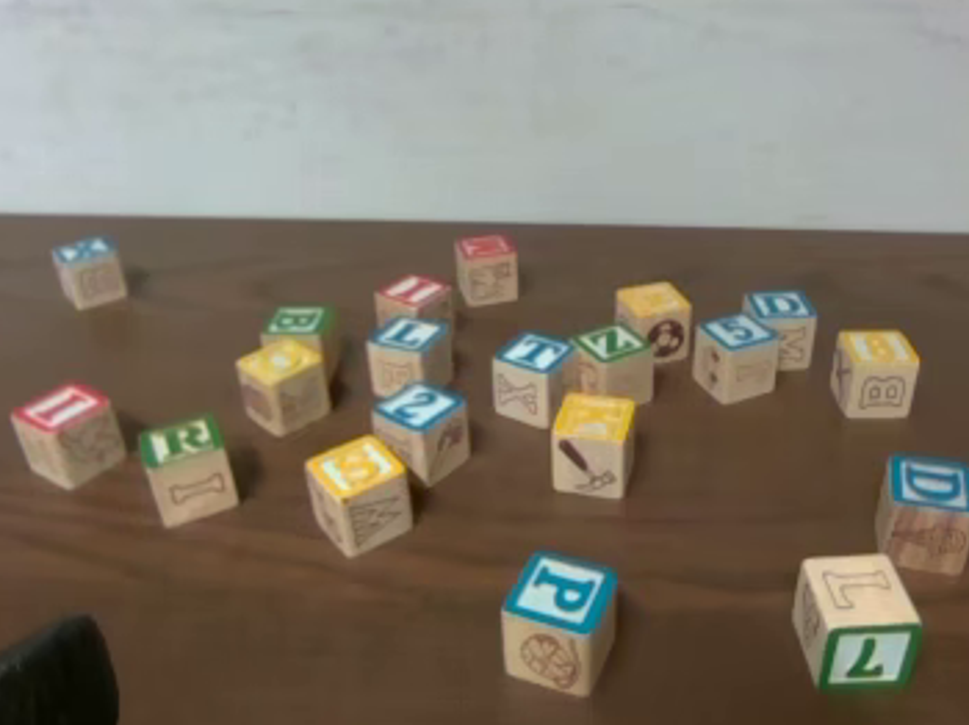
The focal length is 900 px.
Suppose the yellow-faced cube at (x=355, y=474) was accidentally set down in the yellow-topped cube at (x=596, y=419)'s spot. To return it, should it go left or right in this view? left
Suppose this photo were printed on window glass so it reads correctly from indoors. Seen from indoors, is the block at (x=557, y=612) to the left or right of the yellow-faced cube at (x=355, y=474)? right
